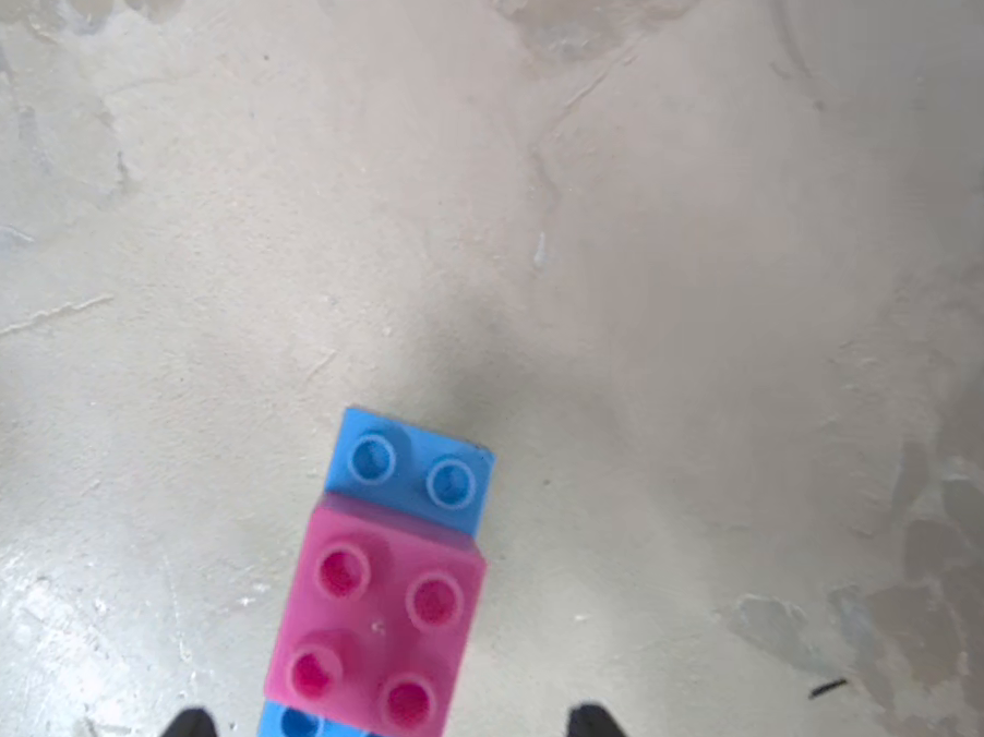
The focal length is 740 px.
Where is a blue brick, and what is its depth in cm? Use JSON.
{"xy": [406, 468], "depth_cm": 14.6}
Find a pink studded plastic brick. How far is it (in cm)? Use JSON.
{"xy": [370, 650], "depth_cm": 12.7}
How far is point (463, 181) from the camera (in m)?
0.21
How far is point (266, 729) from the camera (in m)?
0.14
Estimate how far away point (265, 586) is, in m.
0.20
